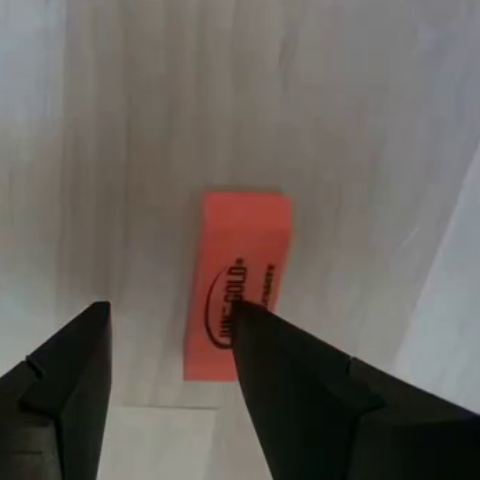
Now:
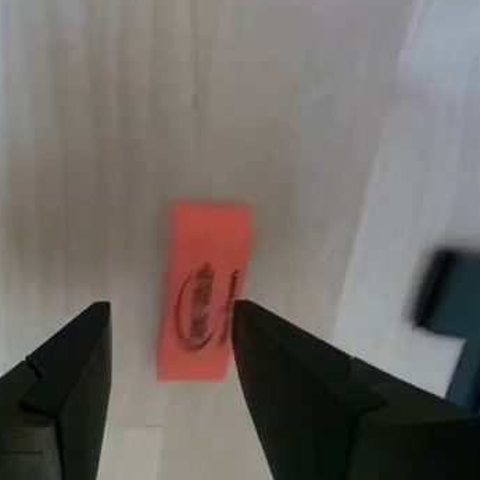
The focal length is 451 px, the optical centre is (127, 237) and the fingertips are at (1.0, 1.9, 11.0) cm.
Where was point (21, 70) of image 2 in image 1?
[84, 6]
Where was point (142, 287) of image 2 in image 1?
[174, 280]
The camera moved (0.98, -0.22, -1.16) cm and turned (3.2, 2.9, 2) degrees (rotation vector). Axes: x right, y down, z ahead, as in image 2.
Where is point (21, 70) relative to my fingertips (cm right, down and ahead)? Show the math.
Match in image 1: (84, 6)
Lens distortion: small
With the camera's turn undone = (84, 6) rotated by (-3.2, -2.9, -2) degrees = (55, 38)
Disparity in x = 55 − 21 = 34 px
Pixels from centre = 55 − 127 = -72 px
Depth = (focal length × move right − pixels from centre × move ahead) / disparity = (451 × 0.98 − (-72) × (-1.16)) / 34 = (441.98 − 83.52) / 34 = 358.46 / 34 = 10.5 cm
Right of the camera = (x − centre x) × depth / focal length = (21 − 127) × 10.5 / 451 = -2.5 cm
Down from the camera = (y − centre y) × depth / focal length = (70 − 237) × 10.5 / 451 = -3.9 cm
Offset = (right, down, depth) − fingertips = (-2.5, -3.9, 10.5) − (1.0, 1.9, 11.0) = (-3.5, -5.8, -0.5) cm
Between the fingers? no
